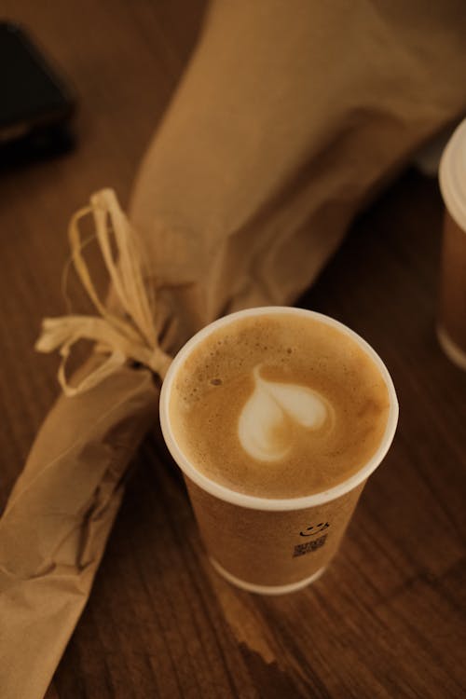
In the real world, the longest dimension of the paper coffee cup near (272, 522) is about 4.0 inches.
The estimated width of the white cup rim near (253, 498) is 3.1 inches.
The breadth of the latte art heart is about 1.2 inches.
